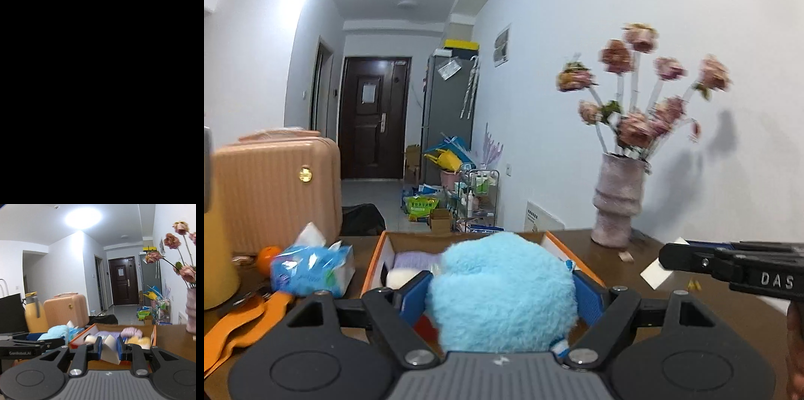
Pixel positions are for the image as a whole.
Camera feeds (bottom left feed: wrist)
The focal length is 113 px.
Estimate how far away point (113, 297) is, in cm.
503.4
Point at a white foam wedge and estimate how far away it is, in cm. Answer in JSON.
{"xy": [110, 348], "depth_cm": 13.2}
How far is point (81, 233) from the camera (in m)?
2.532
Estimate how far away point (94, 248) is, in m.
3.408
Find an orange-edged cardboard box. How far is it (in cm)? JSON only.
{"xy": [154, 333], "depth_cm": 42.2}
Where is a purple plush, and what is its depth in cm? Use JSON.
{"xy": [131, 331], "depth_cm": 51.4}
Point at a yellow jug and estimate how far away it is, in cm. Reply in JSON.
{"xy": [33, 315], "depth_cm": 54.4}
